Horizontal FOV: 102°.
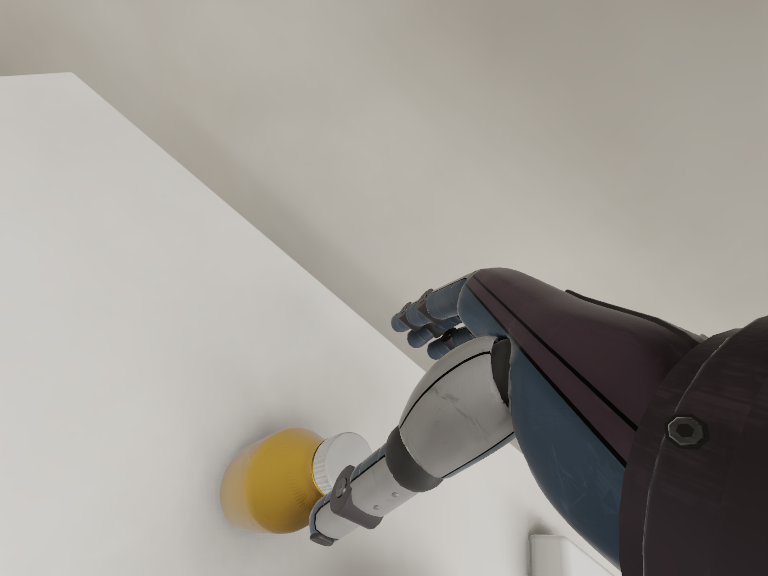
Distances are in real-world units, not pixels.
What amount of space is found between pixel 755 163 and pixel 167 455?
0.701 m

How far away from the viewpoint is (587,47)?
1.195 feet

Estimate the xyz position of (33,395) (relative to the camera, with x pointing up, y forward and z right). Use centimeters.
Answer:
(-7.9, 23.0, -25.9)

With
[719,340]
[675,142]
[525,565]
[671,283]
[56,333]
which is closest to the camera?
[719,340]

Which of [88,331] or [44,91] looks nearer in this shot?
[88,331]

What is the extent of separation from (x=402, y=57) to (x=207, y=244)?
0.360 meters

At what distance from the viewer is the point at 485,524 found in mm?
417

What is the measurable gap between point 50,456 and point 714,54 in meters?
0.709

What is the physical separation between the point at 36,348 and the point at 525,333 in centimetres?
35.1

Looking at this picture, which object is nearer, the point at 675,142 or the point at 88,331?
the point at 88,331

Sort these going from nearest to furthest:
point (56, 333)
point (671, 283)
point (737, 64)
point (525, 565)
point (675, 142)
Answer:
point (56, 333) → point (737, 64) → point (675, 142) → point (525, 565) → point (671, 283)

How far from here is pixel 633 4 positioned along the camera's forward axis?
334 mm

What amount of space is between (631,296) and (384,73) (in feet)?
1.734

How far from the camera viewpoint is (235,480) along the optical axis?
23.7cm

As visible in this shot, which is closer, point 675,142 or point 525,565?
point 675,142

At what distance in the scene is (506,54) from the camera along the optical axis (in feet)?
1.284

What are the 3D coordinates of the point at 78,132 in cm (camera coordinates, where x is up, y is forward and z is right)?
(17.3, 34.6, -33.9)

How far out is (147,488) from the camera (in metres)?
0.242

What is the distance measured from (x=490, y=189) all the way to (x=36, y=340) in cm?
54.4

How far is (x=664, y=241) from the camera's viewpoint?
0.456 m

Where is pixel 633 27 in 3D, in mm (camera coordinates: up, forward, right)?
(287, 343, 275)

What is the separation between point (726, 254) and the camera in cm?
44.0

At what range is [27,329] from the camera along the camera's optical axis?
0.804ft
